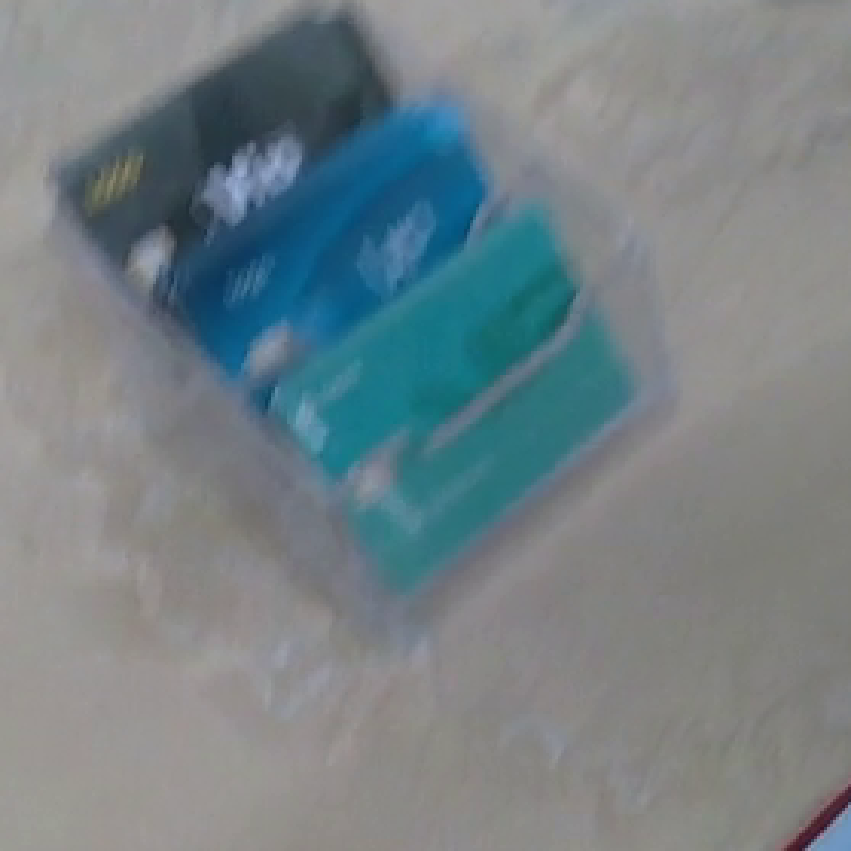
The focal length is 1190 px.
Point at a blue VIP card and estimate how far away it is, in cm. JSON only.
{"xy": [388, 202], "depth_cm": 28.8}
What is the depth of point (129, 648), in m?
0.293
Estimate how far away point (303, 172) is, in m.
0.289
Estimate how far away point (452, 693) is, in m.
0.277
